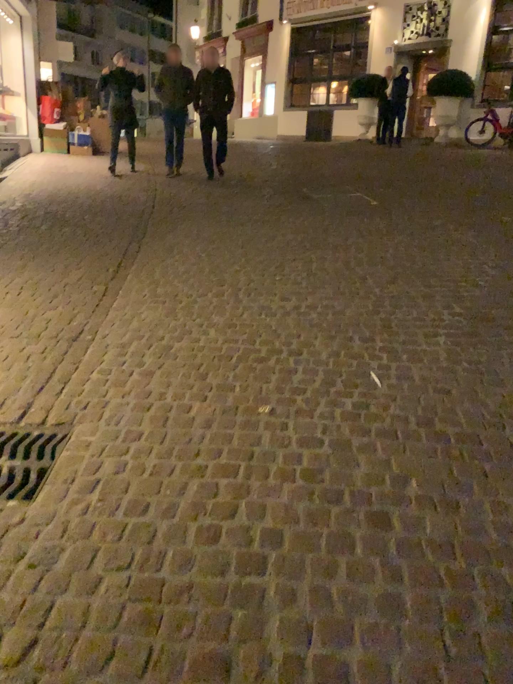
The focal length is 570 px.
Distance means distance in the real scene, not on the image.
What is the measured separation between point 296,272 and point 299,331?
3.68 feet

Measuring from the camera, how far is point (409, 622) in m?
1.54

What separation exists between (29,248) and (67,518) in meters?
3.32

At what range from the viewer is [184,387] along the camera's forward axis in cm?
276

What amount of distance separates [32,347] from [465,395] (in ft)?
7.49

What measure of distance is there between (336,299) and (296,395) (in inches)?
52.9

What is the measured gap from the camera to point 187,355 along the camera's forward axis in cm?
307

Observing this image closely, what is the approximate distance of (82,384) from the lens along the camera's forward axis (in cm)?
280

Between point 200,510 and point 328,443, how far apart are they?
629 millimetres

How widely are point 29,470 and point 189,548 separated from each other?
82 cm

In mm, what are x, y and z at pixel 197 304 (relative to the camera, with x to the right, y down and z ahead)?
(-384, -199, 3773)

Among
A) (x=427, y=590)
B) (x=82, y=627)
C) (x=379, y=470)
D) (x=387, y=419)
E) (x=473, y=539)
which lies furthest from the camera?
(x=387, y=419)

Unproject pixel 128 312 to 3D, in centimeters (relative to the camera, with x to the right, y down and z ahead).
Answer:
(-82, -14, 364)

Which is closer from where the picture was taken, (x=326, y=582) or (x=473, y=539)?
(x=326, y=582)

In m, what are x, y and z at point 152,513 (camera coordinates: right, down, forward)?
(-0.36, 0.62, 1.96)

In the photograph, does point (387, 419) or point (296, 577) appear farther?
point (387, 419)

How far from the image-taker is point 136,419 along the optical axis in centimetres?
251

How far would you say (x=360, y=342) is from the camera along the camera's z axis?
3.24m

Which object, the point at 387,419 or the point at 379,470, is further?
the point at 387,419

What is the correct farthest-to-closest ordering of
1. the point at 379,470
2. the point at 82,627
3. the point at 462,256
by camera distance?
the point at 462,256, the point at 379,470, the point at 82,627

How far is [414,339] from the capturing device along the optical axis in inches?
129

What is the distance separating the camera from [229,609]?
5.18 feet

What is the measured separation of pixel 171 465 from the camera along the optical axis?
2.21 meters
